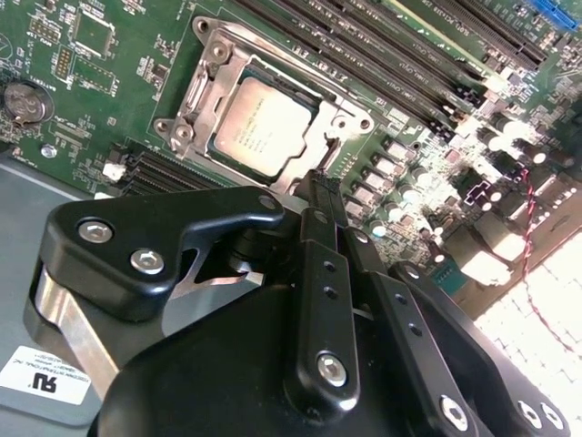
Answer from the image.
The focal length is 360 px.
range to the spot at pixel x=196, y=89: 178 mm
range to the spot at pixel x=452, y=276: 237 mm
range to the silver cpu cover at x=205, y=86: 179 mm
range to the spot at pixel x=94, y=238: 72 mm
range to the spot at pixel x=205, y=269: 106 mm
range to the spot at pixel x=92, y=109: 192 mm
